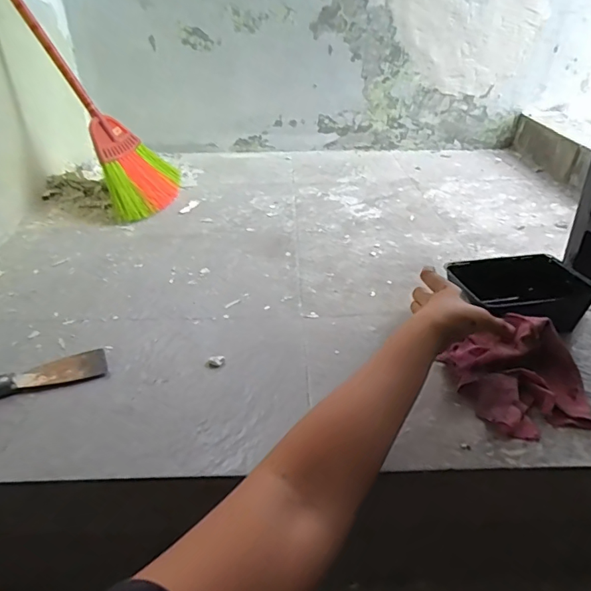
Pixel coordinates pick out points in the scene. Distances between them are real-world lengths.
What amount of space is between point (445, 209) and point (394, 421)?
0.709 metres

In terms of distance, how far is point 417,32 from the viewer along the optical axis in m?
1.281

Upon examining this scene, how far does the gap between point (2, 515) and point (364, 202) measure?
2.800 feet

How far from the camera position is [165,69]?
128.5 cm

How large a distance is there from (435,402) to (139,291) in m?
0.467

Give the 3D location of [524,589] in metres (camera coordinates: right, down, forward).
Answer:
(0.245, 0.314, 0.523)

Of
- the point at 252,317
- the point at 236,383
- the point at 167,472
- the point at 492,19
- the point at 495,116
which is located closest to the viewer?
the point at 167,472

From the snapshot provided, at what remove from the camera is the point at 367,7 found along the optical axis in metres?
1.240

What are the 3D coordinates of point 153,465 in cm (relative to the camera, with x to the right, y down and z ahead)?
(-13.3, 15.9, 45.5)

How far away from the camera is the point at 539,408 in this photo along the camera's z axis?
506mm

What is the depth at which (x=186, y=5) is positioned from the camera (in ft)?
4.008

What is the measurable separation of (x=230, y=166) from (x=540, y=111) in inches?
35.89

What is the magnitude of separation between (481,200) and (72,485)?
0.957 m

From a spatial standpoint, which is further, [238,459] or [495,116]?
[495,116]

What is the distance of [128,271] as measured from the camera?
0.792 m

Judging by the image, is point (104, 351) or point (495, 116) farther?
point (495, 116)

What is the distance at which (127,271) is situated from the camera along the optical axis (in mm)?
795

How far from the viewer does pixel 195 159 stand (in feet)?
4.540

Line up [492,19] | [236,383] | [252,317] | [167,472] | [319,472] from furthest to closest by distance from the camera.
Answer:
1. [492,19]
2. [252,317]
3. [236,383]
4. [167,472]
5. [319,472]

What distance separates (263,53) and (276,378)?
1057 millimetres

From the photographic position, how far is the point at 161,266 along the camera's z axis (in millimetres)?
803

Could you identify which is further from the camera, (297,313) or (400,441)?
(297,313)

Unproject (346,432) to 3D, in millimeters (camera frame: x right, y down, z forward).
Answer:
(40, 107, 378)
